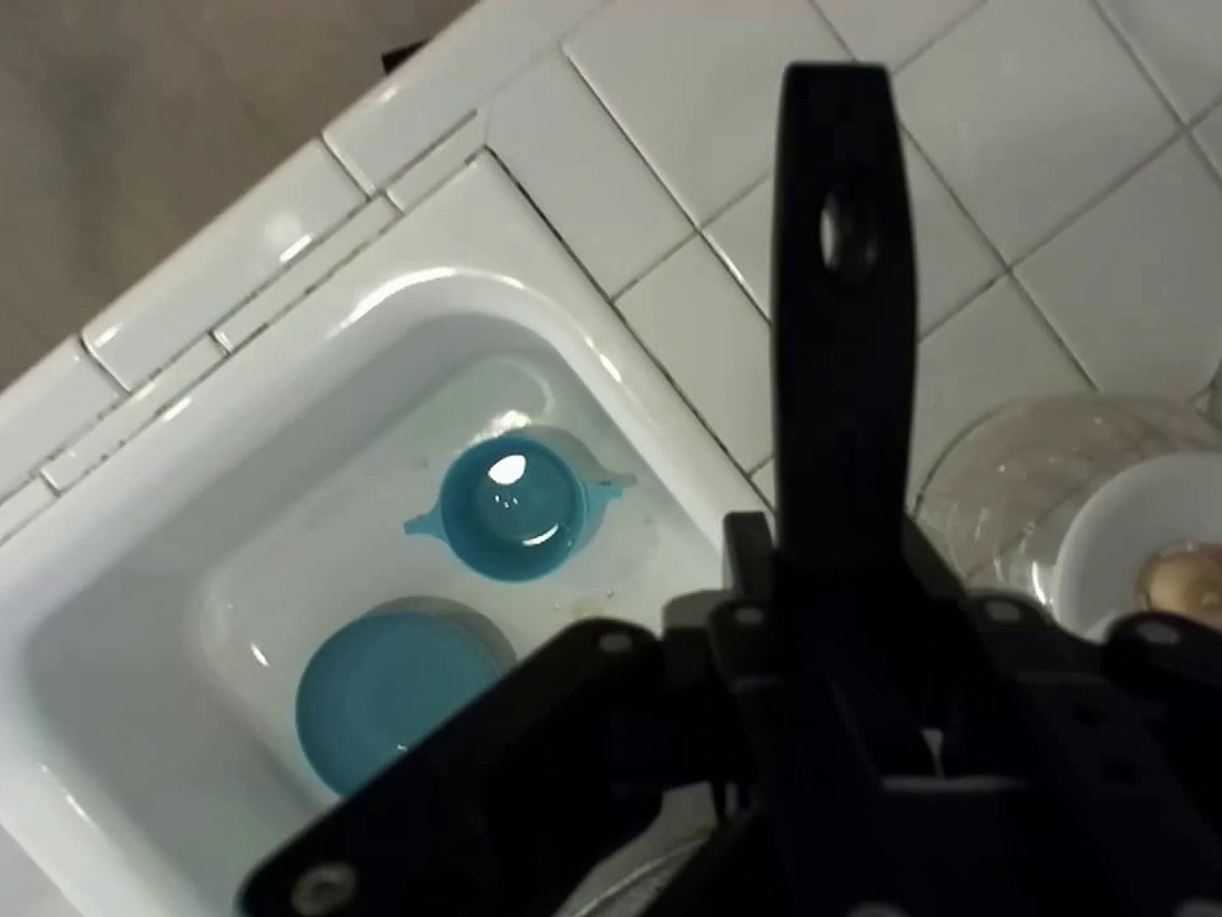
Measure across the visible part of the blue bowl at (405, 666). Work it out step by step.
True size ≈ 13.4 cm
Edges: (302, 747), (456, 624)
Size in pixels = √((456 - 302)² + (747 - 624)²) = 197 px
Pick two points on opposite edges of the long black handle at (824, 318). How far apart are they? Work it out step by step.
True size ≈ 2.0 cm
Edges: (774, 318), (915, 318)
Size in pixels = 915 - 774 = 141 px
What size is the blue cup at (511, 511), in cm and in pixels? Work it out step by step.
True size ≈ 11.0 cm
Edges: (470, 567), (569, 436)
Size in pixels = √((569 - 470)² + (567 - 436)²) = 164 px
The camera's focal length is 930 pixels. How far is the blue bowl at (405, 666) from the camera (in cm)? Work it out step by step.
Distance = focal length · true size / size in pixels = 930 · 13.4 / 197 = 63.3 cm
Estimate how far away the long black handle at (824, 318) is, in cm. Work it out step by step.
Distance = focal length · true size / size in pixels = 930 · 2.0 / 141 = 13.2 cm
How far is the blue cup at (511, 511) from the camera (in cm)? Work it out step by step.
Distance = focal length · true size / size in pixels = 930 · 11.0 / 164 = 62.4 cm
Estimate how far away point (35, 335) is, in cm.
140.3
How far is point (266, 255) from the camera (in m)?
0.464
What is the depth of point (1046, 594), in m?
0.357
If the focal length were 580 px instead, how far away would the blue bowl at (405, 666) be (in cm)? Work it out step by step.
Distance = focal length · true size / size in pixels = 580 · 13.4 / 197 = 39.5 cm
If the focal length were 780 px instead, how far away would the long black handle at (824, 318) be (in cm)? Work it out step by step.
Distance = focal length · true size / size in pixels = 780 · 2.0 / 141 = 11.1 cm
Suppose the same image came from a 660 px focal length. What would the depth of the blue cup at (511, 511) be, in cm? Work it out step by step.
Distance = focal length · true size / size in pixels = 660 · 11.0 / 164 = 44.3 cm
